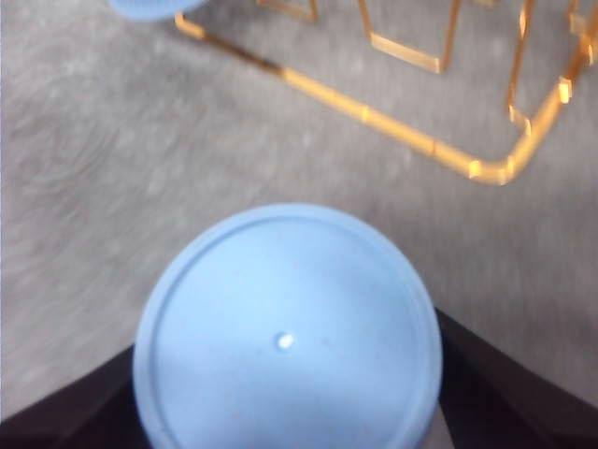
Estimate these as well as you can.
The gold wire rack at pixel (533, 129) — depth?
196 millimeters
